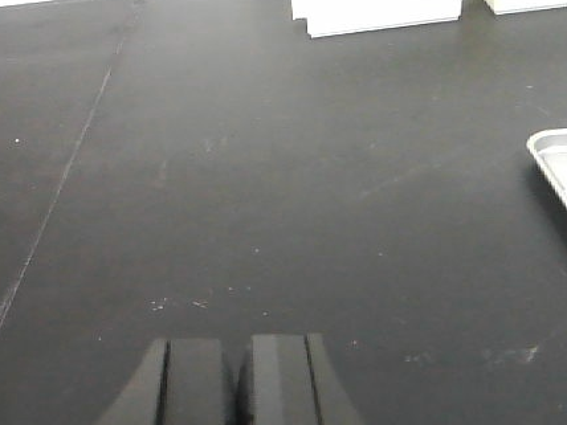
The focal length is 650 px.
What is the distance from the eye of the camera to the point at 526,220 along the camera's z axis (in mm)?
352

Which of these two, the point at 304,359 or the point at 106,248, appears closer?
the point at 304,359

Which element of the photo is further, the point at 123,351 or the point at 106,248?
the point at 106,248

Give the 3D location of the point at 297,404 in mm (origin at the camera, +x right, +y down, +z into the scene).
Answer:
(2, 27, 92)

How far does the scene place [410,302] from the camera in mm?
312

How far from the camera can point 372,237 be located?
353 millimetres

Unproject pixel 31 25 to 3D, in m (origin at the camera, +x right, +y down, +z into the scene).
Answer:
(-0.272, -0.202, 0.692)

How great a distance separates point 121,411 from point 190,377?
0.043 ft

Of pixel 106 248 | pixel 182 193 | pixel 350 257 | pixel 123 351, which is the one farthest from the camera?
pixel 182 193

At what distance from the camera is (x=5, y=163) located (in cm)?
45.7

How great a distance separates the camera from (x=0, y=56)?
2.064 ft

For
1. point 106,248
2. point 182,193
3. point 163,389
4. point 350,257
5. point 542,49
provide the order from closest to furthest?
point 163,389
point 350,257
point 106,248
point 182,193
point 542,49

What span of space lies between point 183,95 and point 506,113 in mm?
239

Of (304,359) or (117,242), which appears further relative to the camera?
(117,242)

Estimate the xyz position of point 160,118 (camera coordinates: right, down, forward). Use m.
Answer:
(-0.092, -0.071, 0.488)

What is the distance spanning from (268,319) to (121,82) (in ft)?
1.037

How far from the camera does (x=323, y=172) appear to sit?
408 millimetres

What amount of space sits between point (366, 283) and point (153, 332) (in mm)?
107

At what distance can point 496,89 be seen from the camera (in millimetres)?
470

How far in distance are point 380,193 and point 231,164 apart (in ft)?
0.334

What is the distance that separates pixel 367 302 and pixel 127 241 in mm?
142

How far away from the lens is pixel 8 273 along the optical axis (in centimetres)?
35.6

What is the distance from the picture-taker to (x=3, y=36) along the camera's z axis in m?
0.674
